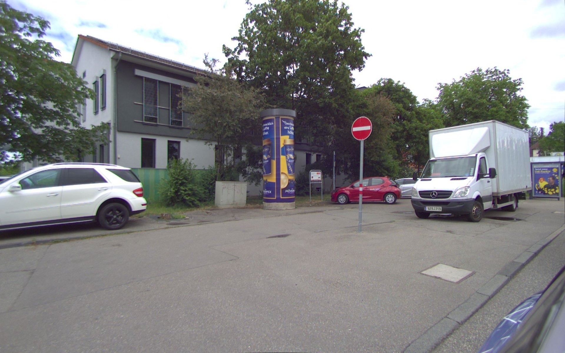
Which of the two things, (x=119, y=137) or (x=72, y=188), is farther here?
(x=119, y=137)

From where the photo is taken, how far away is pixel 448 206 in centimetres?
935

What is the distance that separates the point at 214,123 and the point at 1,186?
25.3ft

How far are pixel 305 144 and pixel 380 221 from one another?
57.3ft

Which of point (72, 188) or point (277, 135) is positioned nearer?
point (72, 188)

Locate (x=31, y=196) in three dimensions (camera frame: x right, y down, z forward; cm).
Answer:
(-587, 53, 695)

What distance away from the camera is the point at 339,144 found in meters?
22.3

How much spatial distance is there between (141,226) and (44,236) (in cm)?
222

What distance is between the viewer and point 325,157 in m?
24.7

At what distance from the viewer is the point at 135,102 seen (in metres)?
15.9

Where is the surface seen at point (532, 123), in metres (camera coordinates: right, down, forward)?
(37.48, -7.10, 43.13)

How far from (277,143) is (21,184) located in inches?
325

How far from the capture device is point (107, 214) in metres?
7.98

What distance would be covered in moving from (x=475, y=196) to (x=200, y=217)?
910 cm

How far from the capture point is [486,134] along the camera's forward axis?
10.3 meters

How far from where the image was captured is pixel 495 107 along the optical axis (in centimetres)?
3940

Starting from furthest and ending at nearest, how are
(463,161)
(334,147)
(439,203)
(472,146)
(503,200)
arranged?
(334,147), (503,200), (463,161), (472,146), (439,203)

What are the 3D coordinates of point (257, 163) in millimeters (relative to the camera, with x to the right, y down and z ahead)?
(-1303, -552, 17577)

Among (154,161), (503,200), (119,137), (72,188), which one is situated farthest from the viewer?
(154,161)

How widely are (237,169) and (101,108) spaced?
318 inches

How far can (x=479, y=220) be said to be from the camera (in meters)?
9.38

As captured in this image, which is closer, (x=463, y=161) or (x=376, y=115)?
(x=463, y=161)

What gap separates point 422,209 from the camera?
1038cm
